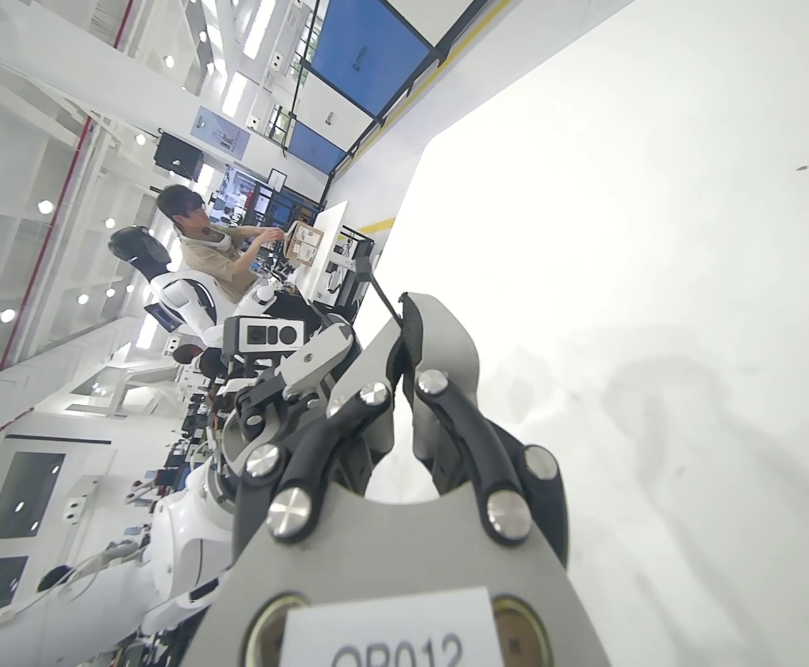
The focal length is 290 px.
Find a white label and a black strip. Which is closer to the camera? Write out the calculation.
White label: at (447, 628), depth ≈ 4.5 cm
Black strip: at (88, 441), depth ≈ 398.2 cm
Depths: 4.5 < 398.2
Closer: white label
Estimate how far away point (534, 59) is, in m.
1.452
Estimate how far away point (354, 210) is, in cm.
332.6
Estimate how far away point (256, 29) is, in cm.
408.0
